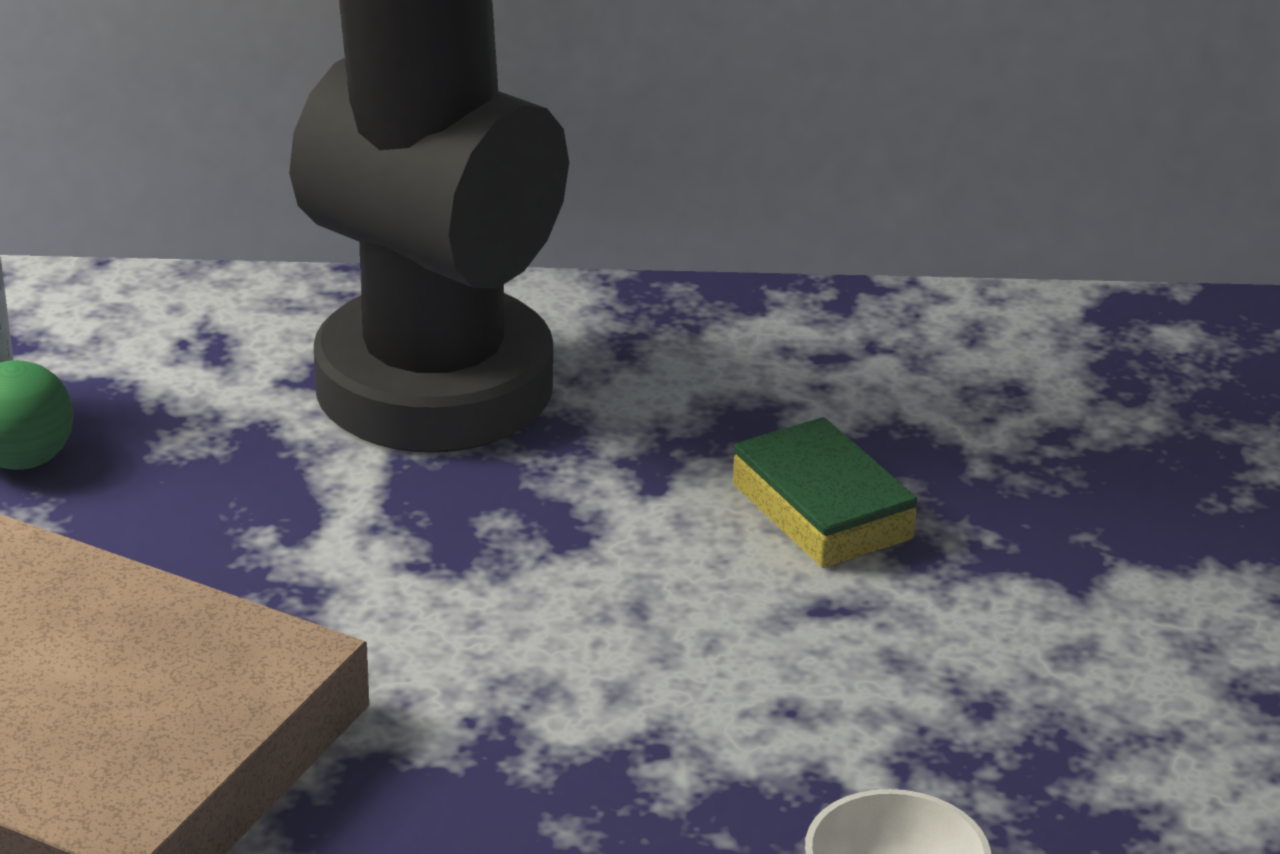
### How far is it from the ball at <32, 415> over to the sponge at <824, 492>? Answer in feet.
1.3 ft

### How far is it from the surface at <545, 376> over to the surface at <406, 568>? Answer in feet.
0.5 ft

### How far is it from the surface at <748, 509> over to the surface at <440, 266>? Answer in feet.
0.7 ft

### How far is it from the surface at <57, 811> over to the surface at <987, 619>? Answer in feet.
1.5 ft

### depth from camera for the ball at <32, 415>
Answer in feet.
4.6 ft

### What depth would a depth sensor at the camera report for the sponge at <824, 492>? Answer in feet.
4.6 ft

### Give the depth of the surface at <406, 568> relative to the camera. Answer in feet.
4.5 ft

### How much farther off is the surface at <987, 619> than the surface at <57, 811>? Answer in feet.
0.6 ft

